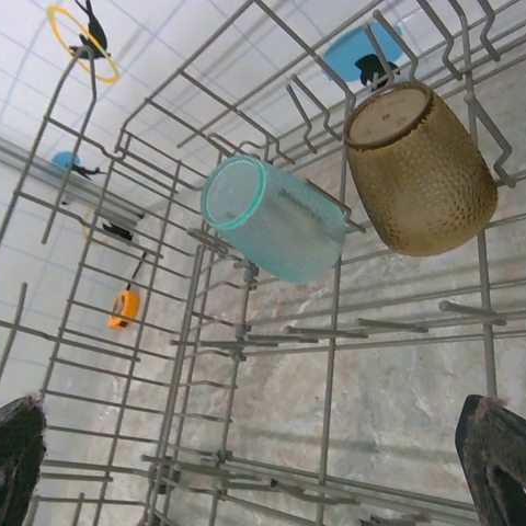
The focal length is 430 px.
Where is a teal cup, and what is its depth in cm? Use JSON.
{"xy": [274, 220], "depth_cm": 28.4}
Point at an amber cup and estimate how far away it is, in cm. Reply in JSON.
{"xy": [422, 169], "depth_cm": 21.6}
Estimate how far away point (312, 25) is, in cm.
41.5
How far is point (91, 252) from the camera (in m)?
0.828
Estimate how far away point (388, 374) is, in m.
0.310
